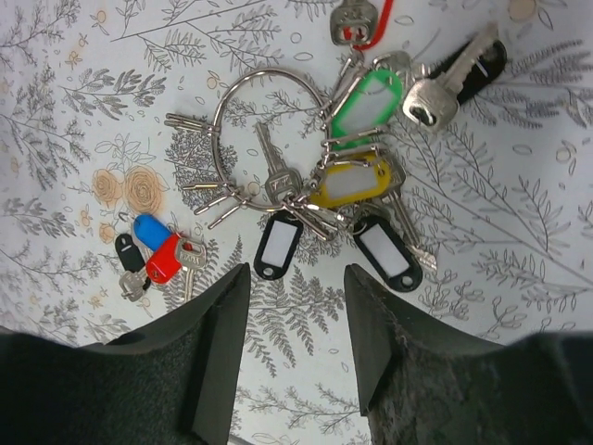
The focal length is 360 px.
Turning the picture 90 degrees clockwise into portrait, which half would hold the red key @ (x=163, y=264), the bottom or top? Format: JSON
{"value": "top"}
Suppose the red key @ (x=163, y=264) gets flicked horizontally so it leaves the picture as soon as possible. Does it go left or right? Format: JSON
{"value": "left"}
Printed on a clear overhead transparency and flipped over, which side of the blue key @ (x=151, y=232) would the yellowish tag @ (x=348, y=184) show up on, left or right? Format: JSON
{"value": "left"}
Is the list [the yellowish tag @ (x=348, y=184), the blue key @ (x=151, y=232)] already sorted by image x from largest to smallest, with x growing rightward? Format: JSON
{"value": "yes"}
